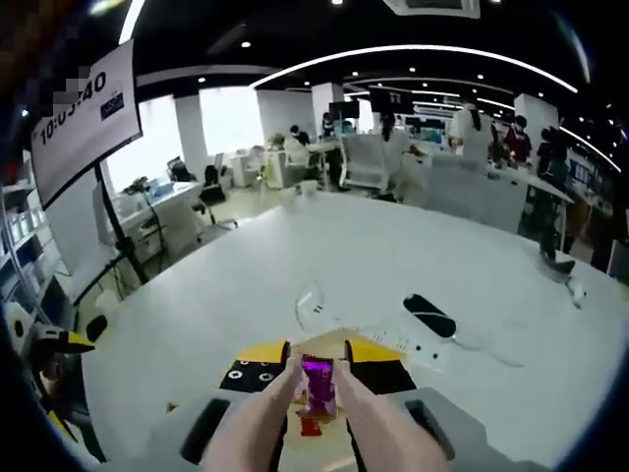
The spot at (300, 157) and the spot at (270, 164): which one is nearer to the camera?
[A] the spot at (300, 157)
[B] the spot at (270, 164)
A
Tell me the distance from the viewpoint to the spot at (176, 172).
[A] 11.0 ft
[B] 7.1 ft
A
depth of the spot at (279, 129)
[A] 35.7 ft
[B] 17.7 ft
B
Which of the spot at (275, 143) and the spot at (349, 288) is at the front, depth-wise?
[A] the spot at (349, 288)
[B] the spot at (275, 143)
A
The spot at (300, 157) from the spot at (450, 333), distance?
[A] 11.1 ft
[B] 18.1 ft
[C] 29.3 ft
[D] 6.9 ft
A
Distance of the spot at (450, 333) from the lens?
[A] 1.0 ft
[B] 2.1 ft
A
